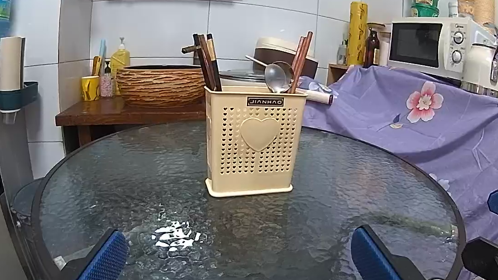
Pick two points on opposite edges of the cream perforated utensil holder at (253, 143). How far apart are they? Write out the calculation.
Physical span ≈ 13.7 cm
Edge pixels: (206, 141), (298, 141)
Span in pixels = 298 - 206 = 92 px
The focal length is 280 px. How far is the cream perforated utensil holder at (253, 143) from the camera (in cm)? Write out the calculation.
Distance = focal length · physical span / span in pixels = 280 · 13.7 / 92 = 41.7 cm
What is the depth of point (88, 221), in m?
0.324
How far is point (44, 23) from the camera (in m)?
0.770
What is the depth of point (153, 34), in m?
1.254
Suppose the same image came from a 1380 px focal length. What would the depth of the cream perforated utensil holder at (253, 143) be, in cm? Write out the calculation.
Distance = focal length · physical span / span in pixels = 1380 · 13.7 / 92 = 205.5 cm
